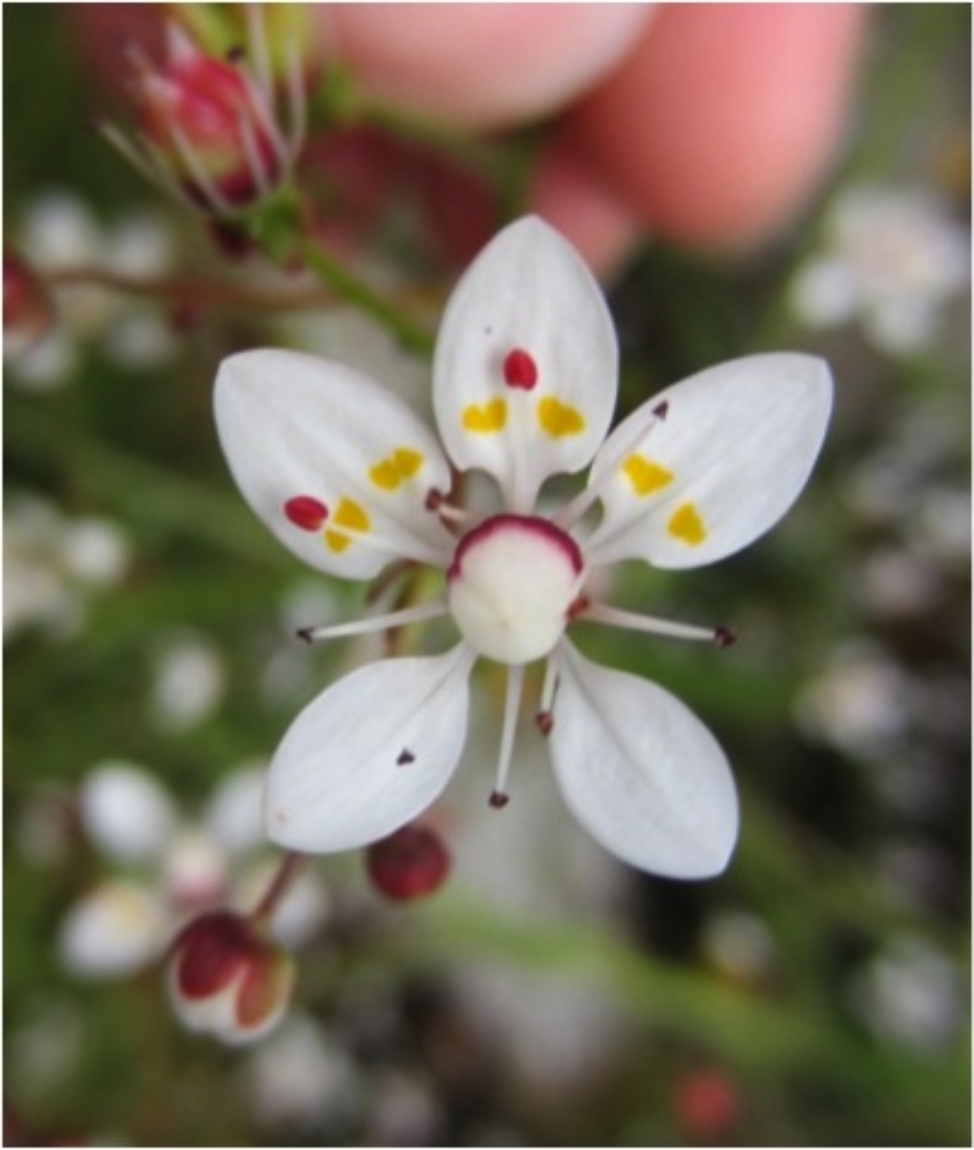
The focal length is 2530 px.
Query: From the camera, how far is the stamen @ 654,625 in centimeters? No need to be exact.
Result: 5
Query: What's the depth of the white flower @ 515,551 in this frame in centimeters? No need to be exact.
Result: 5
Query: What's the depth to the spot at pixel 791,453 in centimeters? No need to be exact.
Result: 5
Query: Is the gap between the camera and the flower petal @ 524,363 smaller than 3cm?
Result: No.
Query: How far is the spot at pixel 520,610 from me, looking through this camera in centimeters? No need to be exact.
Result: 5
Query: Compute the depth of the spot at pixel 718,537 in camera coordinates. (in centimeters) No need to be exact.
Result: 5
